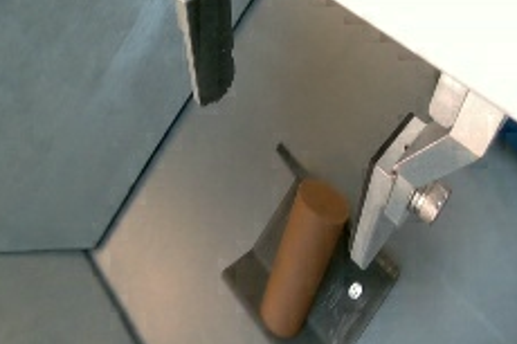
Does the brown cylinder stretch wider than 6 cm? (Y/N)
N
